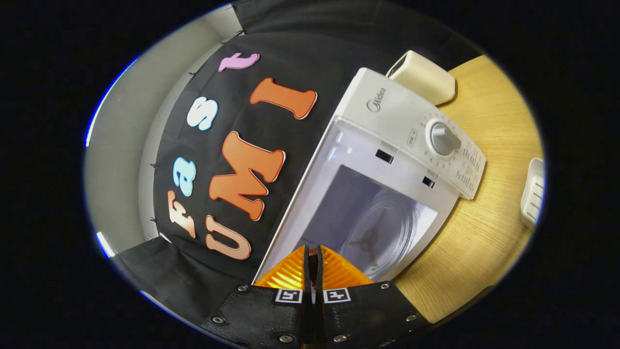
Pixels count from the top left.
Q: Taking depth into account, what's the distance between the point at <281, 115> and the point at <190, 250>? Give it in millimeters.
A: They're about 1012 millimeters apart.
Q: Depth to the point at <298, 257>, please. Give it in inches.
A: About 4.7 inches from the camera.
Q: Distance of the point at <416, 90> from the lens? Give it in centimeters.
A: Estimated at 25.3 centimeters.
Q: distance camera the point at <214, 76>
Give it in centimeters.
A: 55.0 centimeters, roughly.
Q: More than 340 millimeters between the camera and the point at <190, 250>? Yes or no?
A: Yes
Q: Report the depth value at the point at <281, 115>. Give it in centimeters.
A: Roughly 55.0 centimeters.
